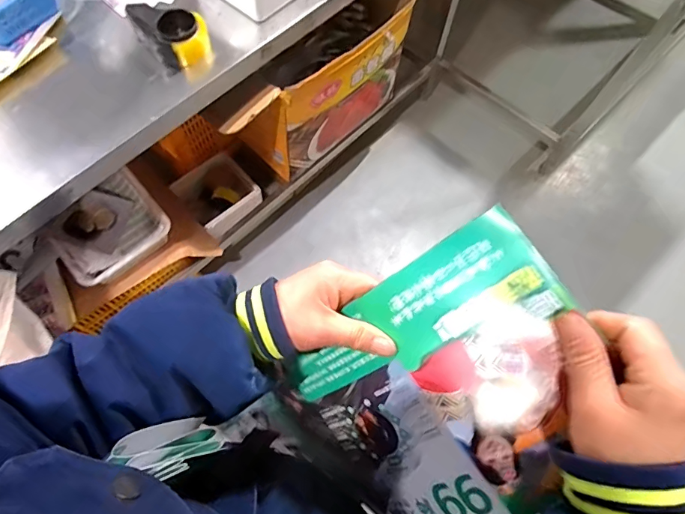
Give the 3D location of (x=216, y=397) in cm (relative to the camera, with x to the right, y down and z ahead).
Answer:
(-8.6, 9.5, 28.8)

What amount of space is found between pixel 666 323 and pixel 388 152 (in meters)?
1.033

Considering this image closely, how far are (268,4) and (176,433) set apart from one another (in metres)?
0.838

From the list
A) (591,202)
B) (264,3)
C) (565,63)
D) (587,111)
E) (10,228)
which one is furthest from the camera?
(565,63)

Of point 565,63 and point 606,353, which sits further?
point 565,63

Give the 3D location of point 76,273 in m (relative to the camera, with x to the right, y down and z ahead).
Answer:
(-0.645, 0.039, 0.988)

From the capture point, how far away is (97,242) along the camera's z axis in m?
1.073

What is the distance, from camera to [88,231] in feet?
3.499

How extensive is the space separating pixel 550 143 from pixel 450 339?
1.500 meters

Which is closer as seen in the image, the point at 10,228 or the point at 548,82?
the point at 10,228

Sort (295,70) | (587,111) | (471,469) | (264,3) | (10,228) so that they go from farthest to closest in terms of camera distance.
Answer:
(587,111)
(295,70)
(264,3)
(10,228)
(471,469)

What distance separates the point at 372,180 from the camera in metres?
1.580

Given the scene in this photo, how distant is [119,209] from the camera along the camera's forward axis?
3.554ft

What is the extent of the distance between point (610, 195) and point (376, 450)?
152.9cm

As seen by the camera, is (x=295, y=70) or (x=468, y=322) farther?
(x=295, y=70)

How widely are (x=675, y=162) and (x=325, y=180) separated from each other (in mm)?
1215

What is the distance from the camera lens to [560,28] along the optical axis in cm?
192.5

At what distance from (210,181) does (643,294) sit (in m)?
1.467

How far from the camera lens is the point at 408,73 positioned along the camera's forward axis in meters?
1.480

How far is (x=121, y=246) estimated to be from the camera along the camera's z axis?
3.465 feet

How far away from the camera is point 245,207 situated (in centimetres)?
137.4

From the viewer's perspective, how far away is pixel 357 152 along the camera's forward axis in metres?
1.584

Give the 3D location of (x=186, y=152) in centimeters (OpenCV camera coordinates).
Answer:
(-53.0, -35.3, 140.5)
